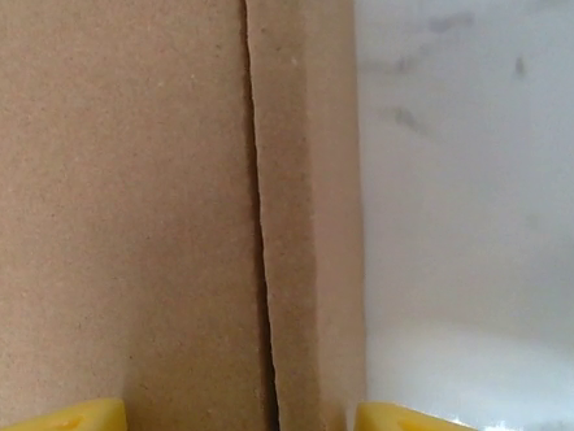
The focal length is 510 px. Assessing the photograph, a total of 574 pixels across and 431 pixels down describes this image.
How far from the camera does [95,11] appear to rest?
8.5cm

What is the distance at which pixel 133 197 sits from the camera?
8.6 cm

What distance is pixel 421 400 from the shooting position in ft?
0.404

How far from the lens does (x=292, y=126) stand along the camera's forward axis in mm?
76

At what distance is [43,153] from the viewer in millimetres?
91

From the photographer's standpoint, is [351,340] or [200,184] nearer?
[200,184]

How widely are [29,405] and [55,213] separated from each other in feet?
0.133

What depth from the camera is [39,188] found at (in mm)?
92

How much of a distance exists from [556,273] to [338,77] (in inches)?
2.42

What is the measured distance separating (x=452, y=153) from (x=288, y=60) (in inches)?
2.11

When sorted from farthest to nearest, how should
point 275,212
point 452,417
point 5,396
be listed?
point 452,417, point 5,396, point 275,212

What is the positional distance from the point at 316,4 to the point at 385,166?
4.7cm

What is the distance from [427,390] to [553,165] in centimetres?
5.7

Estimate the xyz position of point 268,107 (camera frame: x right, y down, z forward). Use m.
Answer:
(-0.003, -0.016, 0.076)

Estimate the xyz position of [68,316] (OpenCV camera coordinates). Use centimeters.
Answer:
(-4.1, 1.9, 9.3)

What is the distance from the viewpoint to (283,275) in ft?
0.258

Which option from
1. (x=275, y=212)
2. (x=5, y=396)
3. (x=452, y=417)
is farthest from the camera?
(x=452, y=417)

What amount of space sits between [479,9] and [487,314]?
6.5 cm

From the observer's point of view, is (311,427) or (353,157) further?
(353,157)

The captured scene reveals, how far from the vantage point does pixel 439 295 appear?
0.390 feet

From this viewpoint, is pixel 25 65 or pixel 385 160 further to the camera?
pixel 385 160

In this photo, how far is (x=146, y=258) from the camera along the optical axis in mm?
87

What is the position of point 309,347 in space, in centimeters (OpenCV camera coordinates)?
(0.3, 2.0, 7.9)
